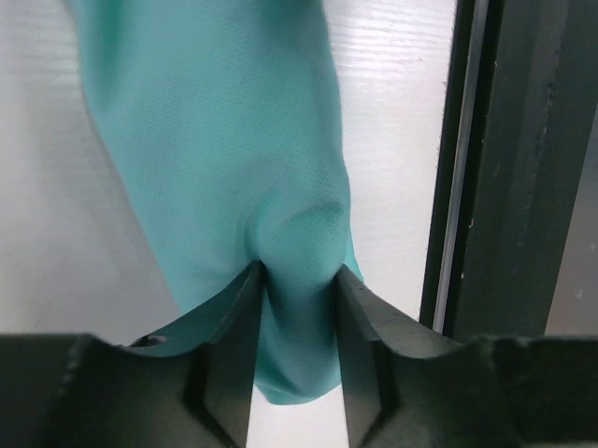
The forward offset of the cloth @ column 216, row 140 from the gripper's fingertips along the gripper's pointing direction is 27 millimeters.
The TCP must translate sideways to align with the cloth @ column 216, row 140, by 29 millimeters left.
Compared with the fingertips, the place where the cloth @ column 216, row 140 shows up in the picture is higher.
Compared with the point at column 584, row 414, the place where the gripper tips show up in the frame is higher.
